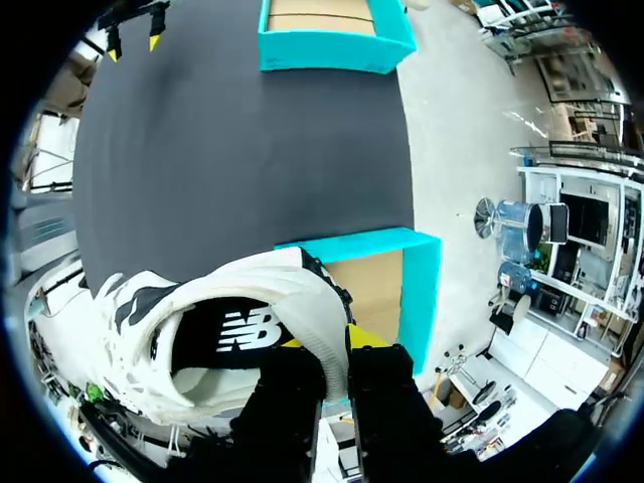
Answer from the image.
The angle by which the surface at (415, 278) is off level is 90°.
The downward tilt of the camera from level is 74°.
